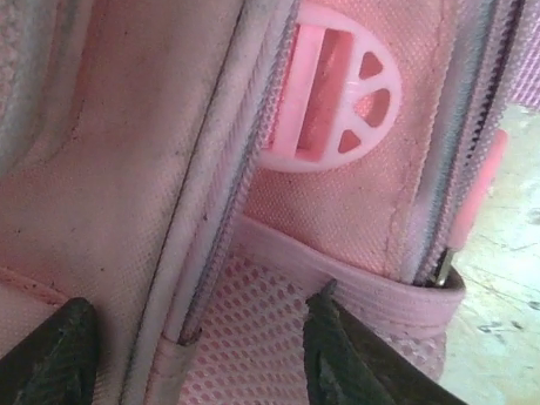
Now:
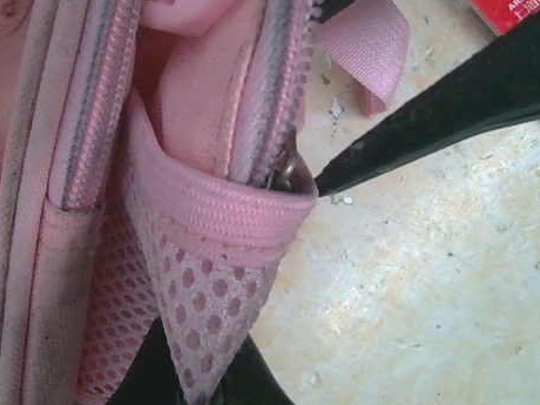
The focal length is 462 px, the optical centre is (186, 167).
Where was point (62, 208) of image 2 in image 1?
moved
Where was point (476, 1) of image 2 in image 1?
out of view
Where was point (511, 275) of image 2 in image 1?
out of view
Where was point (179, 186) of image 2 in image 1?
moved
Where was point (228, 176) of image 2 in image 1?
moved
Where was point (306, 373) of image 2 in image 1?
out of view
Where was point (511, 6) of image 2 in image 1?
out of view
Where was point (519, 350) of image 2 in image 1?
out of view
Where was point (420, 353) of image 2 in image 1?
out of view
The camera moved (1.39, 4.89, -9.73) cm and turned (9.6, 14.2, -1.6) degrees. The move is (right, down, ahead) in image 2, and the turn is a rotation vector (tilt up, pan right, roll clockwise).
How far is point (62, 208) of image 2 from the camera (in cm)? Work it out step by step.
Same point in image 1: it moved, so can't triangulate
Estimated depth ≈ 8.4 cm
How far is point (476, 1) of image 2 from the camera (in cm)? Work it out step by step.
Same point in image 1: out of view, so can't triangulate
Estimated depth ≈ 18.1 cm
